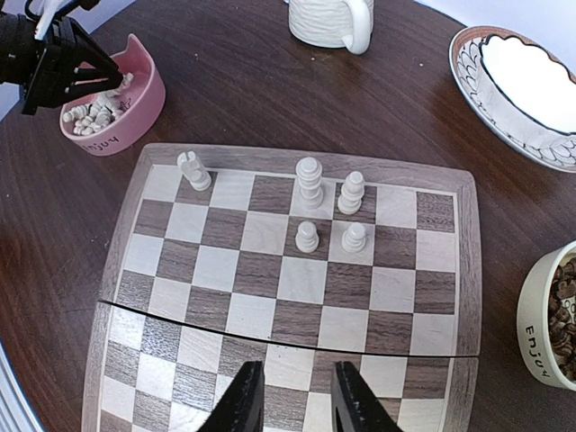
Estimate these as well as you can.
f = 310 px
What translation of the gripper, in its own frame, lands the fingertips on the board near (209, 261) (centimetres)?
left 6.1 cm, down 2.8 cm, forward 11.5 cm
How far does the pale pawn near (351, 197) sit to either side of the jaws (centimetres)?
right 3.5 cm
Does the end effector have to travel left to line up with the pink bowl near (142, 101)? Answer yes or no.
yes
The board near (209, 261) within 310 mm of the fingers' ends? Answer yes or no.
yes
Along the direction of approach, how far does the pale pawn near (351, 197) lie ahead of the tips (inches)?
about 4.6 in
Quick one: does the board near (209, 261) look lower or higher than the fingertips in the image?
higher
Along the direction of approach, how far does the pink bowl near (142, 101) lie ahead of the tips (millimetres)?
about 221 mm
